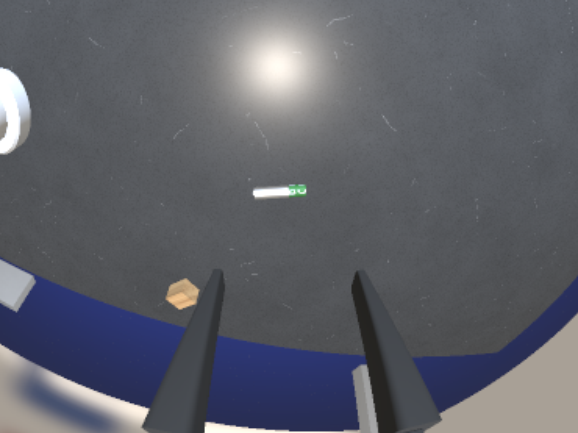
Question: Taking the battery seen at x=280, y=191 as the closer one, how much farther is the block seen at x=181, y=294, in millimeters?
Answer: 62 mm

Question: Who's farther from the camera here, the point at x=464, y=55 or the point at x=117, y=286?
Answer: the point at x=117, y=286

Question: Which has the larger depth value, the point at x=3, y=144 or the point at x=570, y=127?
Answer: the point at x=570, y=127

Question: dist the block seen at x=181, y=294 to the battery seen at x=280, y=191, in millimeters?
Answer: 168 mm

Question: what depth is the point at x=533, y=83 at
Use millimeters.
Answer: 184 mm

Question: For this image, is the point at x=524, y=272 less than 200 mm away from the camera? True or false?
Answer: false

